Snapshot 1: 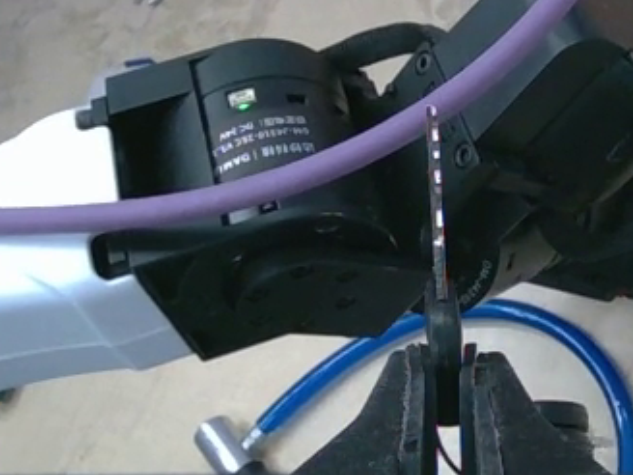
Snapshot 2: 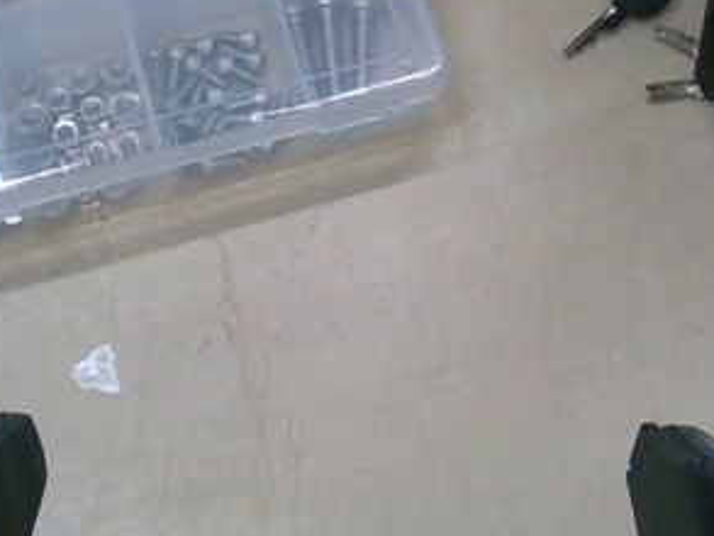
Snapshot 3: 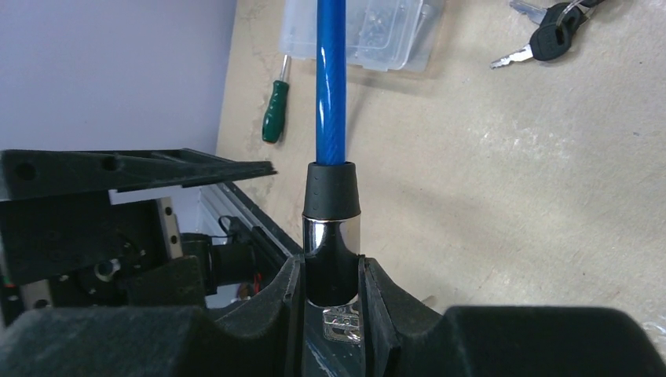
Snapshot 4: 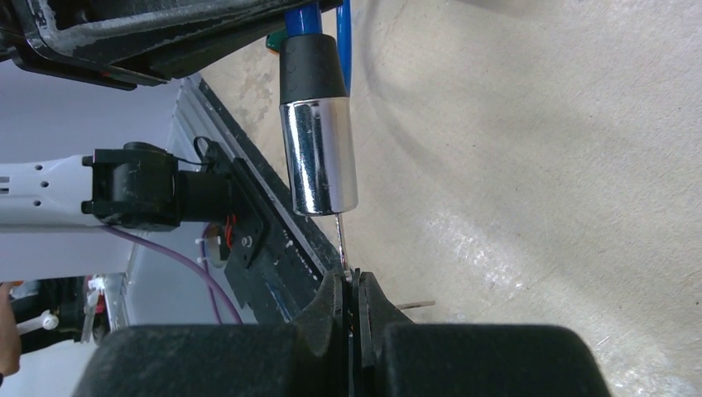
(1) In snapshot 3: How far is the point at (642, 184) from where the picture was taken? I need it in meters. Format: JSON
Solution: {"answer_m": 0.186}
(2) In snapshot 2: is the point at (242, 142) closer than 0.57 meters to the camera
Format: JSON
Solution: {"answer": true}
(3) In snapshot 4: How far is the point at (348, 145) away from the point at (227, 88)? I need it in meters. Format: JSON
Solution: {"answer_m": 0.451}
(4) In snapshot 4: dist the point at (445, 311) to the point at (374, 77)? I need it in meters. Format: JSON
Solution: {"answer_m": 0.193}
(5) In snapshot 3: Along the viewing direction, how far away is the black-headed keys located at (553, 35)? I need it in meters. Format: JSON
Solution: {"answer_m": 0.209}
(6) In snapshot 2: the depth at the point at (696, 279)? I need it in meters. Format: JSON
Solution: {"answer_m": 0.381}
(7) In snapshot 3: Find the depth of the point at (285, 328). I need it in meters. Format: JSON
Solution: {"answer_m": 0.077}
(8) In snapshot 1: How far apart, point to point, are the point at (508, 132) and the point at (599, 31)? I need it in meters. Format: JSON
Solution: {"answer_m": 0.036}
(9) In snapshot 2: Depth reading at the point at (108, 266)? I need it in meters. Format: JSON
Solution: {"answer_m": 0.376}
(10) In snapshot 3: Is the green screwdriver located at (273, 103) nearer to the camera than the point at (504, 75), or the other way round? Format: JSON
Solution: {"answer": "point at (504, 75)"}
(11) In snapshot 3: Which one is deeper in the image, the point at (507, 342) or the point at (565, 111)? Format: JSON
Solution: {"answer": "point at (565, 111)"}
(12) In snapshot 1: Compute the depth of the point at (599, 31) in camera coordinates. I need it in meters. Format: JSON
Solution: {"answer_m": 0.201}
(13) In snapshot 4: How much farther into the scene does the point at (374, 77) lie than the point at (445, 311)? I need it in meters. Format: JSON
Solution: {"answer_m": 0.057}
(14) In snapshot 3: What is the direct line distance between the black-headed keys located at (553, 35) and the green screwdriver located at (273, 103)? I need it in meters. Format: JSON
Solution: {"answer_m": 0.343}
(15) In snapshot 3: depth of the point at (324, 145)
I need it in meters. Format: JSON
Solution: {"answer_m": 0.139}
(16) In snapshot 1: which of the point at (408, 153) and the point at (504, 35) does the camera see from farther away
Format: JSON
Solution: {"answer": "point at (408, 153)"}
